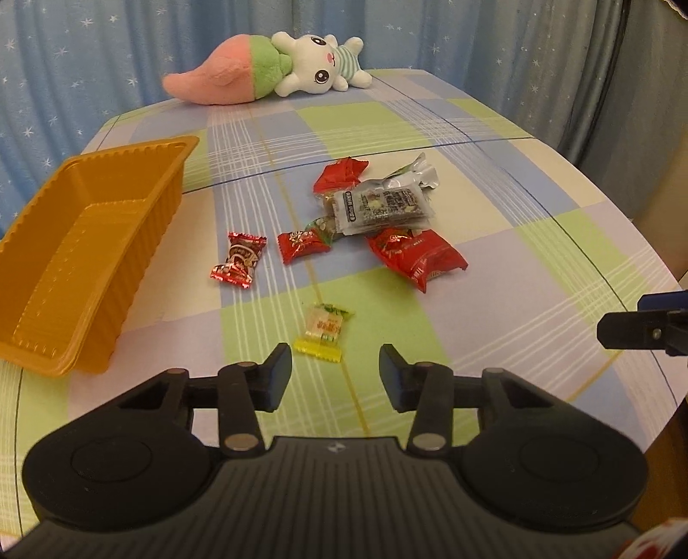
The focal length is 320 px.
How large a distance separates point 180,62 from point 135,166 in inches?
19.39

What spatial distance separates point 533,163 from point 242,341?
460mm

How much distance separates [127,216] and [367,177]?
0.284 m

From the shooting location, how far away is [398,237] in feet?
0.863

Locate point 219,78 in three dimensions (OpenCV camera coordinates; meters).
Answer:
(-0.190, -0.320, 0.432)

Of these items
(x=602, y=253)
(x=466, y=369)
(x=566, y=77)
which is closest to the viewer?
(x=466, y=369)

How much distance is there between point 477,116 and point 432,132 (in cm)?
14.9

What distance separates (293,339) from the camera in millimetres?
223

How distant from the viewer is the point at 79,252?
27.6 cm

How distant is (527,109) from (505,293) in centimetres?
122.6

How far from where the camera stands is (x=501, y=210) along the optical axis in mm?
321

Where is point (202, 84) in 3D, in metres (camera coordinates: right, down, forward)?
(-0.235, -0.333, 0.459)

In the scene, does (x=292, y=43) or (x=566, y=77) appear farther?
(x=566, y=77)

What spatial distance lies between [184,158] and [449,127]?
39.4 centimetres

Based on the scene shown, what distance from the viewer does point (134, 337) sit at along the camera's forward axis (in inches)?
8.57

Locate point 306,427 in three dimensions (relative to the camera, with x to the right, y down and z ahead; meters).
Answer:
(-0.018, 0.097, 0.182)

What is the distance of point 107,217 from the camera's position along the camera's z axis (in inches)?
12.25

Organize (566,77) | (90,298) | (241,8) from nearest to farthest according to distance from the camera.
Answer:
(90,298) → (241,8) → (566,77)

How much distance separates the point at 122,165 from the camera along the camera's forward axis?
30.3cm

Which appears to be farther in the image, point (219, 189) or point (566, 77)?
point (566, 77)

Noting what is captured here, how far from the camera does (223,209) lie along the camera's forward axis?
0.318m

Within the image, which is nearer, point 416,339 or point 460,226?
point 416,339

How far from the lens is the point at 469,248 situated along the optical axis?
0.926ft
